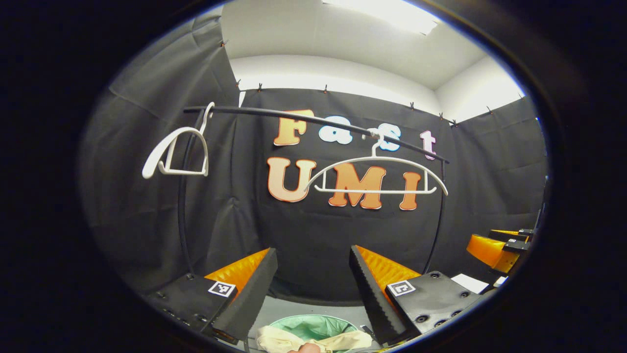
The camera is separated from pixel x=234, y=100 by 947 mm.
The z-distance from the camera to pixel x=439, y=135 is 974 mm.
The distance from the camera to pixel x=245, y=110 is 300 mm.
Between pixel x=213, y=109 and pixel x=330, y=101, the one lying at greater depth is pixel x=330, y=101.
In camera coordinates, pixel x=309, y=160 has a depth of 1018 mm.
